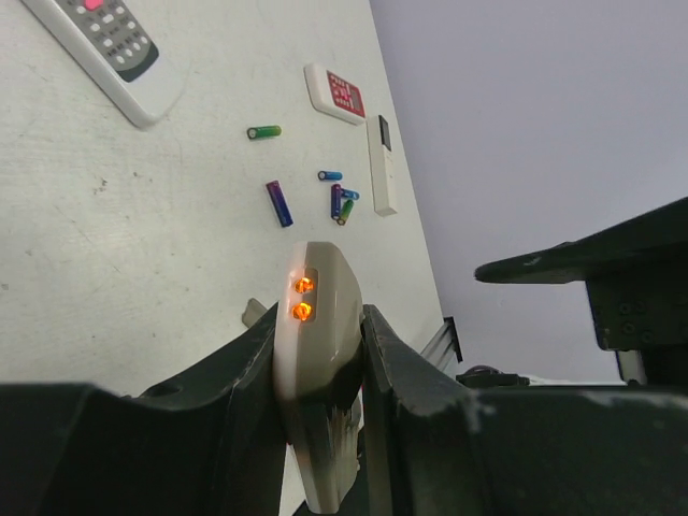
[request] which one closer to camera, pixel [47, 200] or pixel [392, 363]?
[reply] Pixel [392, 363]
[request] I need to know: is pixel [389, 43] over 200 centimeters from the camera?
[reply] No
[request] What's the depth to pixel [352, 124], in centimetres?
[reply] About 58.5 centimeters
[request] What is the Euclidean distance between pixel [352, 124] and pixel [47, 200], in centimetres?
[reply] About 43.7 centimeters
